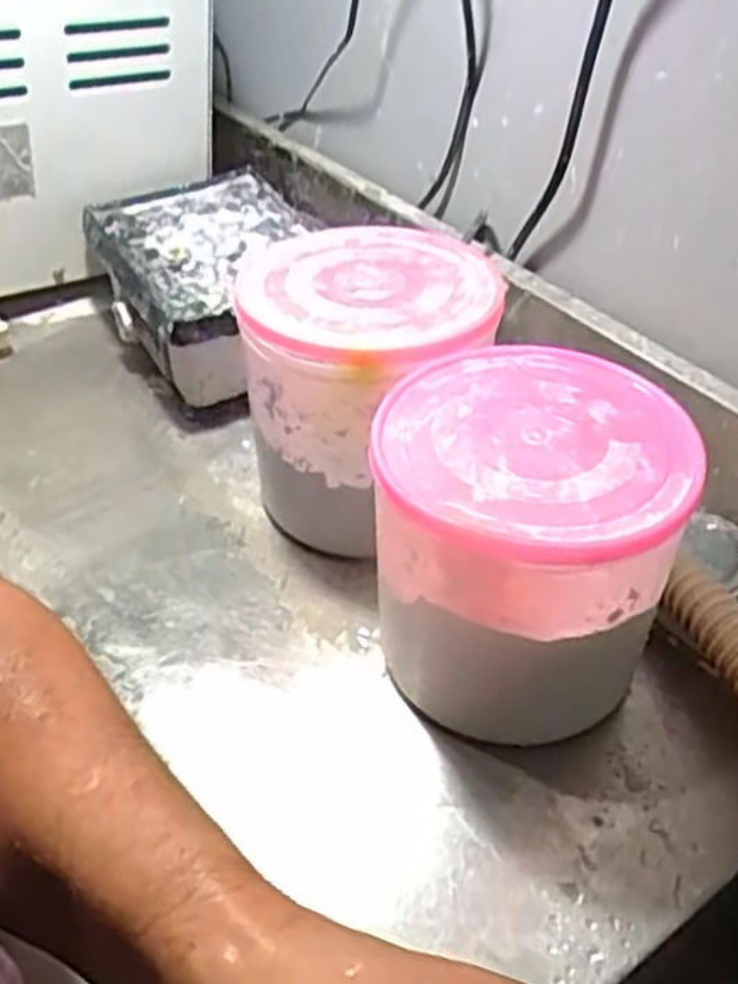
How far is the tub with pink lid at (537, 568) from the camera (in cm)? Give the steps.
Opposite edges: (537, 346), (537, 745)
Actual size ≈ 21.5 cm
Apparent size = 745 - 346 = 399 px
Focal length ≈ 950 px
Distance = focal length · actual size / apparent size = 950 · 21.5 / 399 = 51.2 cm
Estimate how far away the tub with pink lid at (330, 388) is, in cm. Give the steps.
Opposite edges: (370, 225), (370, 558)
Actual size ≈ 21.6 cm
Apparent size = 558 - 225 = 333 px
Distance = focal length · actual size / apparent size = 950 · 21.6 / 333 = 61.6 cm
